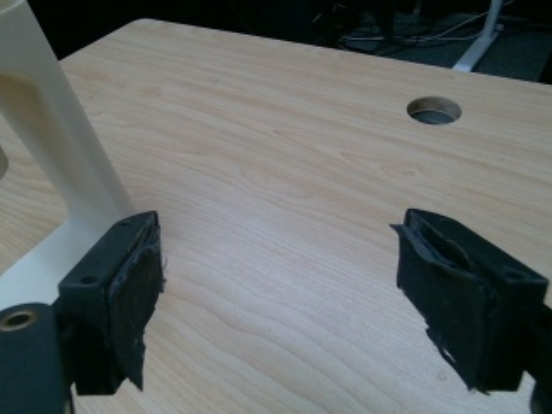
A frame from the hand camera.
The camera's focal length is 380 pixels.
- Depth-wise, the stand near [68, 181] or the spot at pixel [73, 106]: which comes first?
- the spot at pixel [73, 106]
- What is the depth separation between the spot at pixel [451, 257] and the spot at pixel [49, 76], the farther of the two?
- 0.078 m
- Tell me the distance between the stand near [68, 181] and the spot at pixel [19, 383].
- 0.220 m
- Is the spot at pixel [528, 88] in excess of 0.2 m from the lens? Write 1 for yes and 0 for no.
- 1
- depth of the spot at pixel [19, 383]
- 0.047 m
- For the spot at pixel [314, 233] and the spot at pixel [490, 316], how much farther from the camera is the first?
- 0.218 m
